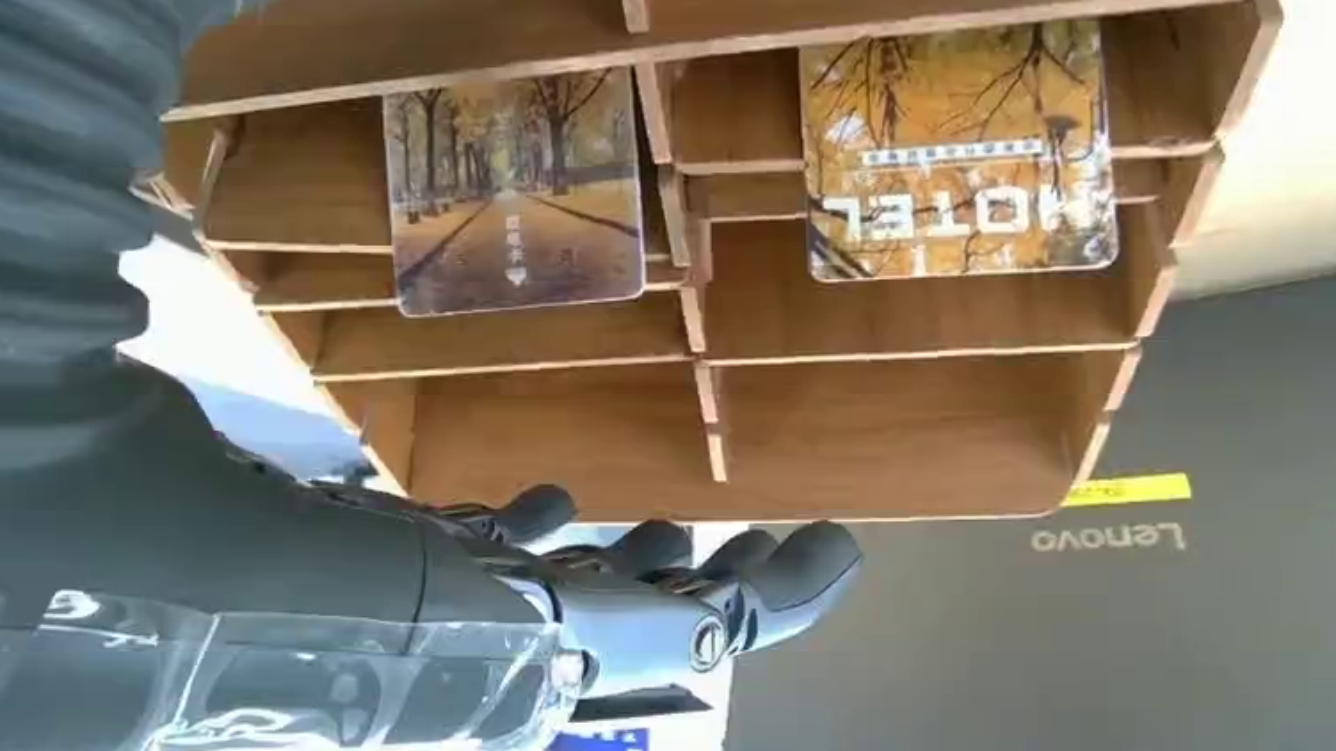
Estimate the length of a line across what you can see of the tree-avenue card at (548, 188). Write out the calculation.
Physical size ≈ 5.8 cm
Opposite edges: (390, 201), (637, 182)
Size in the image = sqrt((637 - 390)^2 + (201 - 182)^2) = 248 px
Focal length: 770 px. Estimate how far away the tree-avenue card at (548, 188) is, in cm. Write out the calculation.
Depth = focal length * physical size / size in the image = 770 * 5.8 / 248 = 18.0 cm
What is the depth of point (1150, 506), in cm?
35.1
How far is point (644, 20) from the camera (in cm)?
13.9
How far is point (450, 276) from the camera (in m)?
0.174
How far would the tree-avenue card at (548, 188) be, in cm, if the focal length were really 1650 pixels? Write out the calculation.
Depth = focal length * physical size / size in the image = 1650 * 5.8 / 248 = 38.6 cm
